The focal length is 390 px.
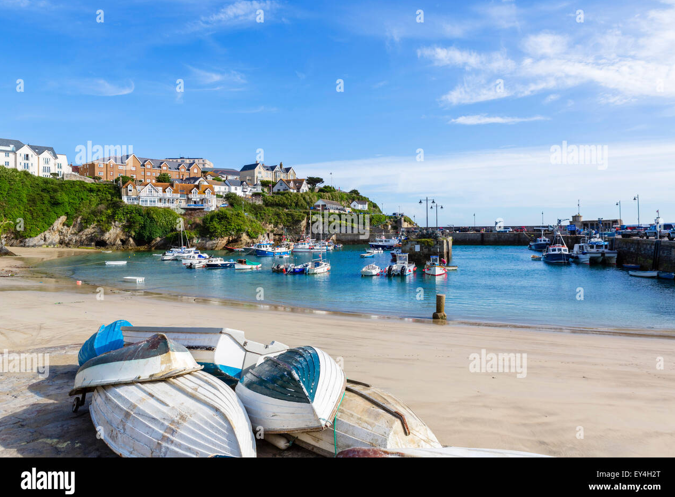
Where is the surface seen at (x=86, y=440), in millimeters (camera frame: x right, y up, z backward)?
(-2929, -2243, -4547)

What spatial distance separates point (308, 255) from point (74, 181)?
1929 inches

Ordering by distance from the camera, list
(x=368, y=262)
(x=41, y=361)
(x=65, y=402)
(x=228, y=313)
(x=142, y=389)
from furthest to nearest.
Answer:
(x=368, y=262)
(x=228, y=313)
(x=41, y=361)
(x=65, y=402)
(x=142, y=389)

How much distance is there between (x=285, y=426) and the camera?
4.35 meters

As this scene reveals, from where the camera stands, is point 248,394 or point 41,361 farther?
point 41,361

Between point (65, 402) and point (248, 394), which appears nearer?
point (248, 394)

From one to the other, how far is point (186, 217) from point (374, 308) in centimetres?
6644

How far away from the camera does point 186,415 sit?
3.92 metres

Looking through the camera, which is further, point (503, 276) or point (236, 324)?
point (503, 276)

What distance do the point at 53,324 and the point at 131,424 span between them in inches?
447

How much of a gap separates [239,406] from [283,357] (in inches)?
36.0

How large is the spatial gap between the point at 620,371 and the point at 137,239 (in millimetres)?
80224

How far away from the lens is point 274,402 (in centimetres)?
443

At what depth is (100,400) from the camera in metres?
4.43

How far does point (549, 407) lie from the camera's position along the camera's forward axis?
637 centimetres

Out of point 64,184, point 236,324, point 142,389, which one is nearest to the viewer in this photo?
point 142,389

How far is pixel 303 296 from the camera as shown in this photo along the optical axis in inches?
1095

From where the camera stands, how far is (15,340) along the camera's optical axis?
409 inches

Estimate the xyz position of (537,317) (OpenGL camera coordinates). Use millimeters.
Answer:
(10155, -3532, -19637)

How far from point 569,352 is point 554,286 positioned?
2489 centimetres

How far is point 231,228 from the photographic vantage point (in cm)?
7838

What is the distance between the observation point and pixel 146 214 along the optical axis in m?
74.8

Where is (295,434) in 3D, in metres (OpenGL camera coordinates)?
(-0.47, -2.10, -4.38)
